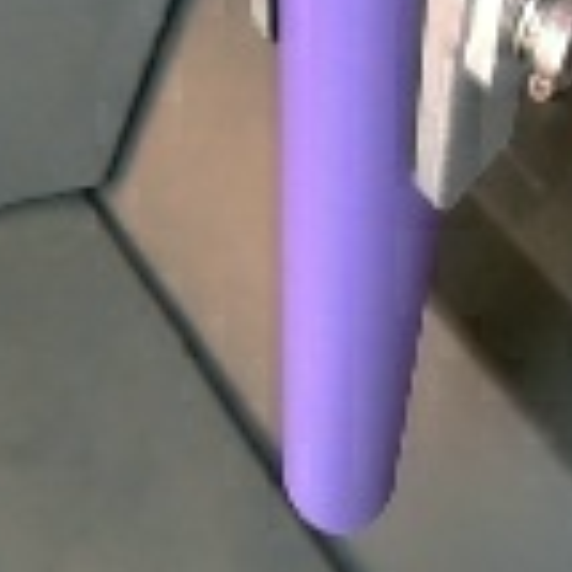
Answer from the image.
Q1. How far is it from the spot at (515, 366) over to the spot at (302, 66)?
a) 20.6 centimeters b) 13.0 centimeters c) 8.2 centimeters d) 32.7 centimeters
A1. a) 20.6 centimeters

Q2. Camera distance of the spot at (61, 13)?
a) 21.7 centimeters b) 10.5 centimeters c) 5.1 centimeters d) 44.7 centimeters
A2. d) 44.7 centimeters

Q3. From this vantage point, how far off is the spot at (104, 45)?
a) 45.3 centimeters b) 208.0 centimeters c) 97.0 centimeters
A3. a) 45.3 centimeters

